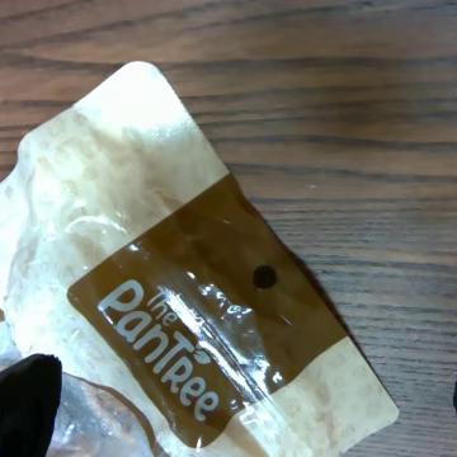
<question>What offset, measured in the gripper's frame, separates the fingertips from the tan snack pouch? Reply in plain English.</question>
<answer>The move is 4.5 cm left, 0.3 cm up and 4.2 cm forward.</answer>
